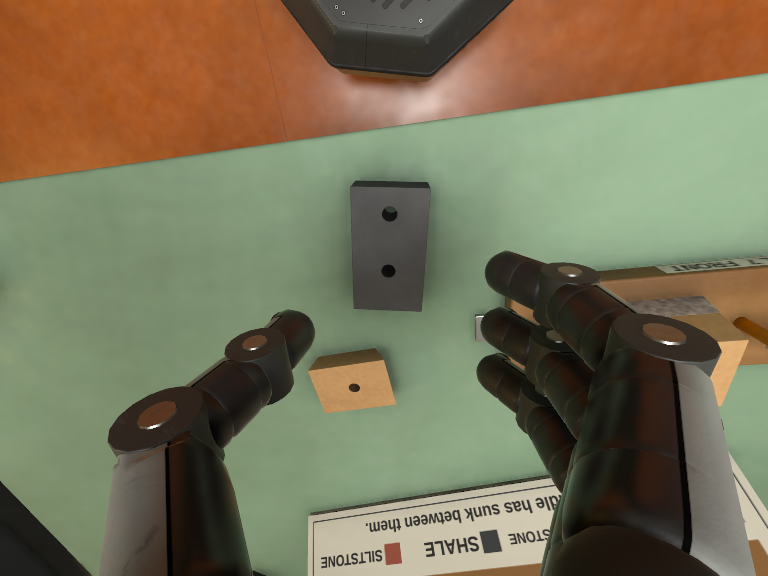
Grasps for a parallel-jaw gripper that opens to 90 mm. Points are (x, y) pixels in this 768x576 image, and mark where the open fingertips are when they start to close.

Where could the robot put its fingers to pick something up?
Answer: [[340, 242], [439, 245]]

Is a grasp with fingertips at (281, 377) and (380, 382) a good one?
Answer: No

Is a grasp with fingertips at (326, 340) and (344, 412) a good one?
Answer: Yes

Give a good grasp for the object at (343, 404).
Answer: [[310, 388], [402, 363]]

